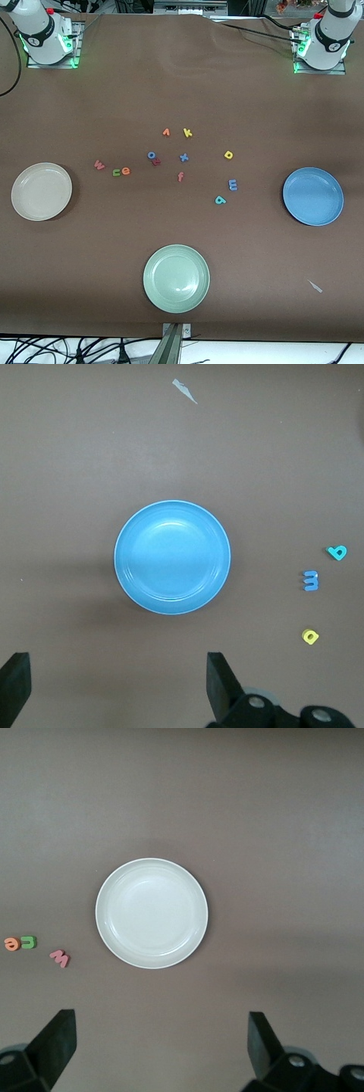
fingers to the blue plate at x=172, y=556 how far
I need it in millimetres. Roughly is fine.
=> The gap is 371 millimeters.
